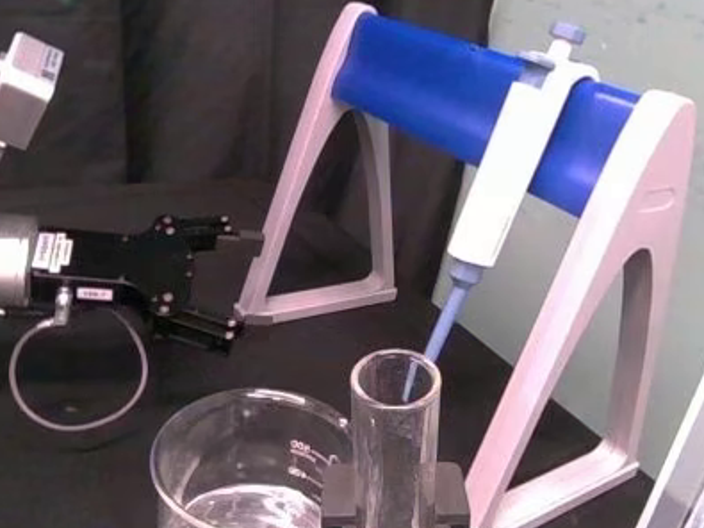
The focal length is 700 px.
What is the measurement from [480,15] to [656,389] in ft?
1.76

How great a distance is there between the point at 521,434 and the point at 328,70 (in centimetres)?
31.3

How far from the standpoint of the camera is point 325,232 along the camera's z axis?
82.1 cm

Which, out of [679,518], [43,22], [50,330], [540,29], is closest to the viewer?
[679,518]

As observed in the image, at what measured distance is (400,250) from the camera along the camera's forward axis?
112.1cm

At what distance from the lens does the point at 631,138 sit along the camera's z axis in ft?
1.14

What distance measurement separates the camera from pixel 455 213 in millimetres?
1107

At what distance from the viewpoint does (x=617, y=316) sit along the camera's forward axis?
2.898 feet

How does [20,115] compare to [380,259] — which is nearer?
[20,115]

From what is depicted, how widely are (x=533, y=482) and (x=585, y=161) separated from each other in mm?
223

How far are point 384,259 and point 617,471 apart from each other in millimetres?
287

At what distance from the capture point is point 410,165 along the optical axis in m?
1.04

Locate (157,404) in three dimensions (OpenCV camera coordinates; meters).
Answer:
(-0.140, 0.101, 0.505)

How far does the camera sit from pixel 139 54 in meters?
0.82

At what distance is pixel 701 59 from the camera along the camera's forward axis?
74.0 cm

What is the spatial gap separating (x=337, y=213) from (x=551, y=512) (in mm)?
661

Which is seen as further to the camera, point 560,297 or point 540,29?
point 540,29

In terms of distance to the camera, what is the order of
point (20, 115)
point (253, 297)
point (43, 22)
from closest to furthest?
point (20, 115) < point (253, 297) < point (43, 22)

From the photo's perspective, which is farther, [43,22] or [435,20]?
[435,20]

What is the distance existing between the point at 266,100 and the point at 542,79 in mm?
603

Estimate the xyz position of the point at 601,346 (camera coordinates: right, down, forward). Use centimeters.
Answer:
(32.2, 10.7, 91.3)

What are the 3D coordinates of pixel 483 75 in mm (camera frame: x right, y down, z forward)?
(82, -118, 438)

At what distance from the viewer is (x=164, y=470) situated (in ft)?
1.00
